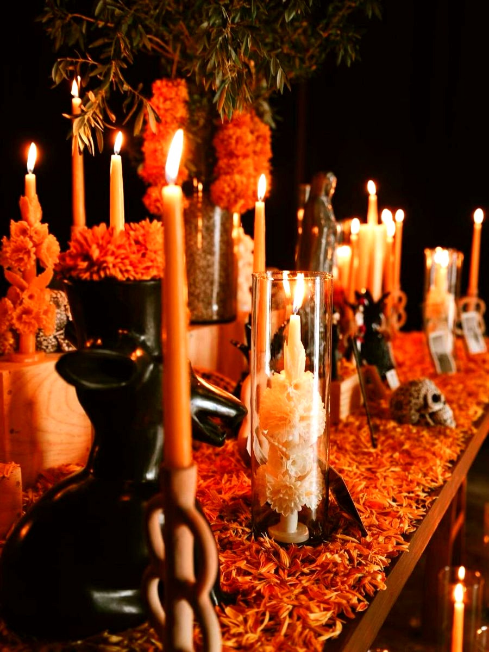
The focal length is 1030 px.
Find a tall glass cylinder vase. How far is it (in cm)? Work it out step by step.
Pixel: (291, 404)
Opposite edges: (289, 541), (291, 273)
Size in pixels = √((291 - 289)² + (541 - 273)²) = 268 px
Actual size ≈ 30.2 cm
Depth = focal length · actual size / size in pixels = 1030 · 30.2 / 268 = 116.1 cm
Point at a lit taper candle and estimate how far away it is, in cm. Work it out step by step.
Pixel: (175, 322)
Opposite edges: (175, 134), (177, 468)
Size in pixels = √((177 - 175)² + (468 - 134)²) = 334 px
Actual size ≈ 28.8 cm
Depth = focal length · actual size / size in pixels = 1030 · 28.8 / 334 = 88.8 cm
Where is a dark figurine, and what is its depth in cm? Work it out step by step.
Pixel: (319, 227)
Opposite edges: (313, 270), (324, 172)
Size in pixels = √((324 - 313)² + (270 - 172)²) = 99 px
Actual size ≈ 15.9 cm
Depth = focal length · actual size / size in pixels = 1030 · 15.9 / 99 = 165.4 cm
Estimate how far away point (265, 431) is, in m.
1.151
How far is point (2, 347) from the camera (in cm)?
132.5
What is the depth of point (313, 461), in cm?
114.9
